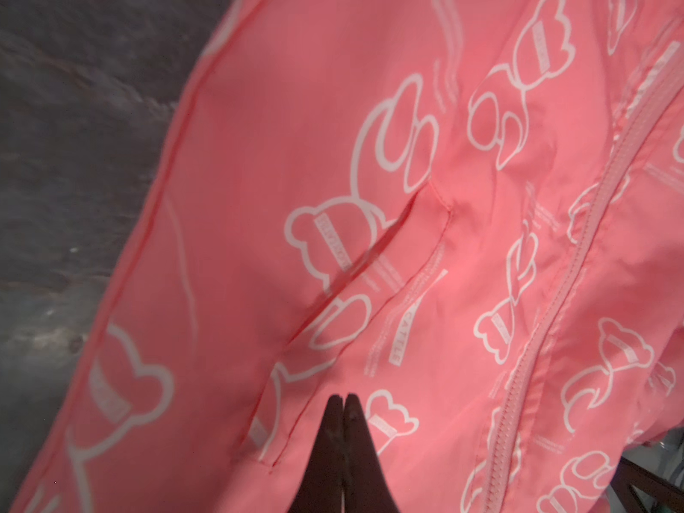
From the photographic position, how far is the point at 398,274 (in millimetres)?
105

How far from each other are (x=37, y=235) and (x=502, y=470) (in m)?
0.225

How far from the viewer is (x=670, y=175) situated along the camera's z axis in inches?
6.74

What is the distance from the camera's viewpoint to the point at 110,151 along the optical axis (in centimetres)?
6.9

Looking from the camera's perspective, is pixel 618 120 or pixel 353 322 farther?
pixel 618 120

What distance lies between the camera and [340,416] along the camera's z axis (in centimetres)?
8.3

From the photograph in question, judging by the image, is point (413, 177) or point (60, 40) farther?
point (413, 177)

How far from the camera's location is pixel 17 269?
6.6cm

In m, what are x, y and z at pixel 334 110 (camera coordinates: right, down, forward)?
(-0.002, -0.038, 0.078)

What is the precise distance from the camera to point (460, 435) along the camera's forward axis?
0.149m

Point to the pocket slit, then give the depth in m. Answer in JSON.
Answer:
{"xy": [373, 252], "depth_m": 0.099}

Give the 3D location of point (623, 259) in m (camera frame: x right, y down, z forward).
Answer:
(0.172, 0.002, 0.178)

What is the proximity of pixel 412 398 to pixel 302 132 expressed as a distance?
105 millimetres

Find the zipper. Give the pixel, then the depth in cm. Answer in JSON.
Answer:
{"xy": [535, 341], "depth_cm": 16.7}

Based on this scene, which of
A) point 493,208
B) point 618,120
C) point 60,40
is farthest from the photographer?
point 618,120

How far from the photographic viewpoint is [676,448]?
1.445 feet

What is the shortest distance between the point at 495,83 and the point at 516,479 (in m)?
0.196

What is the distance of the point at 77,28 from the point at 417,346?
0.134 metres

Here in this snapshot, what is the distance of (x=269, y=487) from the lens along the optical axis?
0.095 metres
